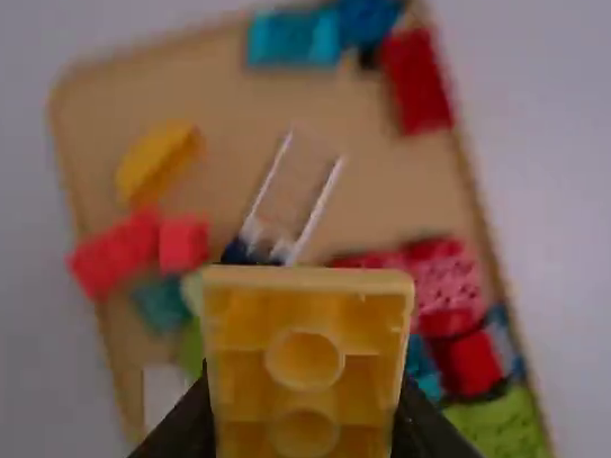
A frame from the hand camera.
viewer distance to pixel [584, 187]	293 mm
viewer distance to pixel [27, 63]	324 mm
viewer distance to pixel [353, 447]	71 mm
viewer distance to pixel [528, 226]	294 mm
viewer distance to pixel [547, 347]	290 mm
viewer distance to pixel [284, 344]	67 mm
